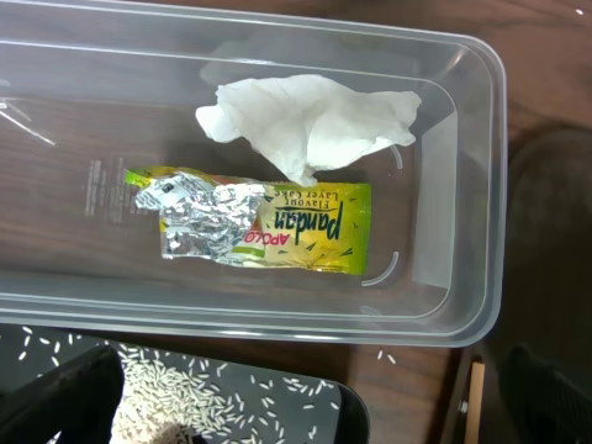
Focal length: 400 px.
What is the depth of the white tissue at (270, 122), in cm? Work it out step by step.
Real span ≈ 10.6 cm
Endpoints: (198, 109), (391, 145)
Apparent span = √((391 − 198)² + (145 − 109)²) = 196 px
Depth = focal length × real span / apparent span = 400 × 10.6 / 196 = 21.6 cm
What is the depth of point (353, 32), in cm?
16.7
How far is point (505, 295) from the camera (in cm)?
26.0
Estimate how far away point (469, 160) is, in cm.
18.1
